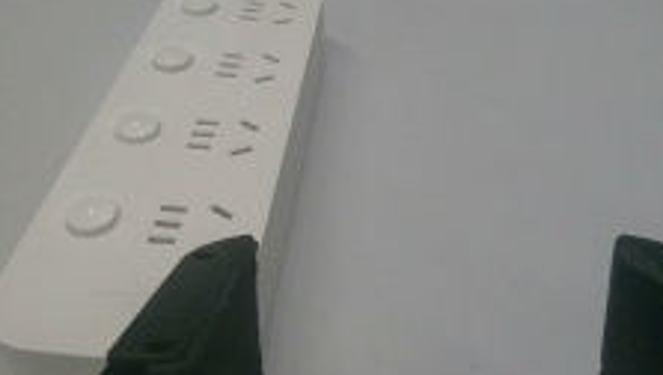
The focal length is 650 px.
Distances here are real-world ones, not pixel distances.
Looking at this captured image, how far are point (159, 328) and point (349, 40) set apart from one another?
27.6cm

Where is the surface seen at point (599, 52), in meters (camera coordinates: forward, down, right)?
(0.339, -0.071, 0.141)

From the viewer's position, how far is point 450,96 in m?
0.302

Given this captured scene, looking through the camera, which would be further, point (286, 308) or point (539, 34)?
point (539, 34)

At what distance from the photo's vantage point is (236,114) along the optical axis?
230mm

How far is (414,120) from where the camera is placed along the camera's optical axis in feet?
0.942

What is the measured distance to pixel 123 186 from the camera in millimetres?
202

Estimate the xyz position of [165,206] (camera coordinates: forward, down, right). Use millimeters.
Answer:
(196, 6, -50)

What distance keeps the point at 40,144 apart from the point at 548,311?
0.672ft

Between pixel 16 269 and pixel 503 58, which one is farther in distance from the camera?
pixel 503 58

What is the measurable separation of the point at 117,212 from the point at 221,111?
57 mm

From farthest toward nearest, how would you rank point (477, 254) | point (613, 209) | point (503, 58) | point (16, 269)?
point (503, 58), point (613, 209), point (477, 254), point (16, 269)

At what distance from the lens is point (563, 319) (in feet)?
0.688

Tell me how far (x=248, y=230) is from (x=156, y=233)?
0.026 meters

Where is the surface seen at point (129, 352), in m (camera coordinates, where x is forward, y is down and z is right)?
(0.071, 0.018, -0.022)

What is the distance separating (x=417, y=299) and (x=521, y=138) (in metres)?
0.105

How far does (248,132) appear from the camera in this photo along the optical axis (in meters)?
0.223

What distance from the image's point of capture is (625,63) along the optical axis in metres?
0.332

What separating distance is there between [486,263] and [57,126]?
0.182 metres

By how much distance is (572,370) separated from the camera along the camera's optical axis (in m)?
0.195

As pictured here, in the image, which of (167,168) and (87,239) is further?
(167,168)

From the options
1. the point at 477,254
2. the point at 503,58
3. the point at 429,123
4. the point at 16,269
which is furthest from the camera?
the point at 503,58

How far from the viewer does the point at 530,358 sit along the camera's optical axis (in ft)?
0.649
